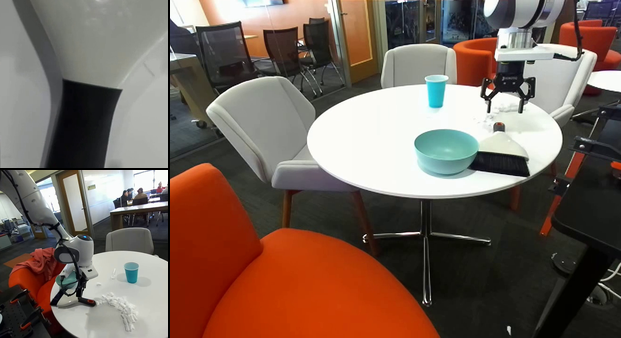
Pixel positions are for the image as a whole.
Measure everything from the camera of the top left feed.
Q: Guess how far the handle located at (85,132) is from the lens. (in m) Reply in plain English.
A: I'd say 0.222 metres.
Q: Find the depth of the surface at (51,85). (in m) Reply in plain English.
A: Maybe 0.243 metres.
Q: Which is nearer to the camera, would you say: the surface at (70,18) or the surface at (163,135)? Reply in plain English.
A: Closer: the surface at (70,18)
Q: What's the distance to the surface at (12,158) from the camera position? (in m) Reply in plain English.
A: It's roughly 0.239 metres from the lens.
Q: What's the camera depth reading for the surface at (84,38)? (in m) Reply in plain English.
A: 0.224 metres, roughly.
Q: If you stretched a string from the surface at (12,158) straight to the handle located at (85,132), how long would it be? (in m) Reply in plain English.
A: That's roughly 0.057 metres.
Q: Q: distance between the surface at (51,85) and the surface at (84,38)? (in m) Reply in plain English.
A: I'd say 0.041 metres.
